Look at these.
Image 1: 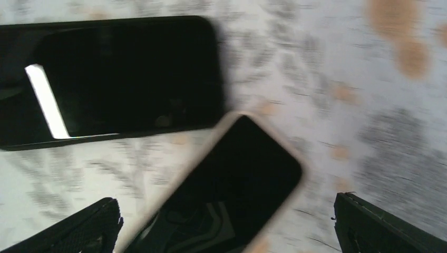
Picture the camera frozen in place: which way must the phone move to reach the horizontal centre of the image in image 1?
Right.
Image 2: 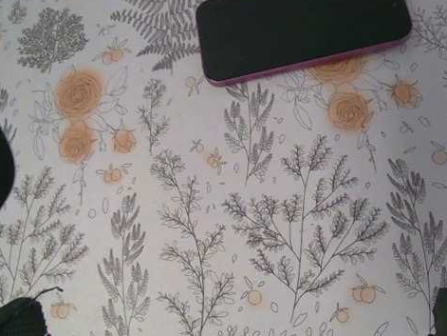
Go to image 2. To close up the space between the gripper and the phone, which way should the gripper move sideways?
Right.
